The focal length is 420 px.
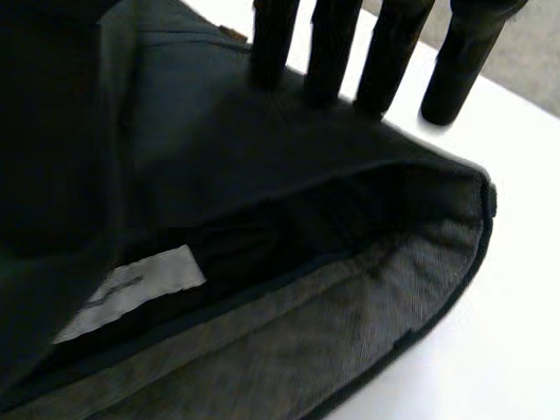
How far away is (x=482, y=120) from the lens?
1.266 feet

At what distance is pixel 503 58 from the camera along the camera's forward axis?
49.6 centimetres

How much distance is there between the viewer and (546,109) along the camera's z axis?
1.619 feet

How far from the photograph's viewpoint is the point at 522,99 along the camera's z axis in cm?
49.4

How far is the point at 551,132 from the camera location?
431 mm

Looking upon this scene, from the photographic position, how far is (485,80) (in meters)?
0.50

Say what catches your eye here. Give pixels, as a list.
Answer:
- dark cloth (281,159)
- white label (133,290)

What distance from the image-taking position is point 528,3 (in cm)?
46.2
